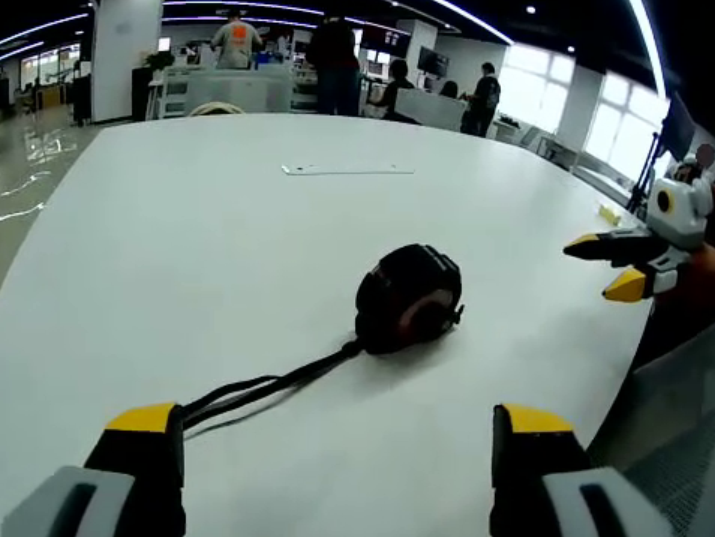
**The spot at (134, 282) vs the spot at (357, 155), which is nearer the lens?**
spot at (134, 282)

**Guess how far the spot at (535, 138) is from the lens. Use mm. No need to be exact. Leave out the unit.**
4607

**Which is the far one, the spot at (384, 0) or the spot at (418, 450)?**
spot at (384, 0)

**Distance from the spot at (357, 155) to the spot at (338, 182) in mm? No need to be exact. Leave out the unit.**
203

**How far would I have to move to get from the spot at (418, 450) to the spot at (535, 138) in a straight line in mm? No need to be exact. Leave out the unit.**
5912

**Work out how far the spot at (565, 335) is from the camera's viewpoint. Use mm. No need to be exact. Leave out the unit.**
321

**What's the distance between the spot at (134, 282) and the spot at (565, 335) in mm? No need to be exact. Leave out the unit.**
486

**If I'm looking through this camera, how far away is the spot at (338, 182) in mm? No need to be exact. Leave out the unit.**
552

